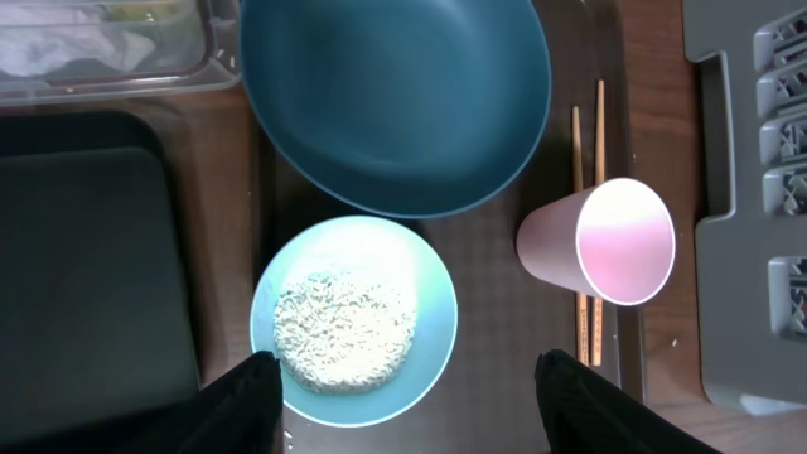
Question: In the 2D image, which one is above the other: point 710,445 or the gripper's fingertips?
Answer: the gripper's fingertips

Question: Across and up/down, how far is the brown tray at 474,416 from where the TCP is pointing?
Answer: right: 0.051 m; down: 0.186 m

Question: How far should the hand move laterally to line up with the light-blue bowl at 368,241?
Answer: left: 0.024 m

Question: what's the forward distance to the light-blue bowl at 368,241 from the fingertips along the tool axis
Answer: approx. 0.165 m

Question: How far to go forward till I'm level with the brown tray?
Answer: approx. 0.138 m

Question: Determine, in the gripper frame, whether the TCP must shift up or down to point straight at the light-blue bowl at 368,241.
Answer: down

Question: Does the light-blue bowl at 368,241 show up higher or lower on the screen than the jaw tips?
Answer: higher

